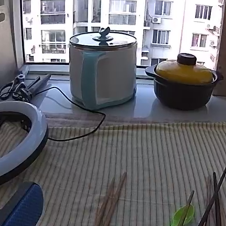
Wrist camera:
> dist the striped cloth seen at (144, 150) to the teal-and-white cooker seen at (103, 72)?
Approx. 19.6cm.
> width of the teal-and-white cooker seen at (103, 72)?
Approx. 16.2cm.
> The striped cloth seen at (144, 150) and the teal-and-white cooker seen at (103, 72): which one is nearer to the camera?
The striped cloth.
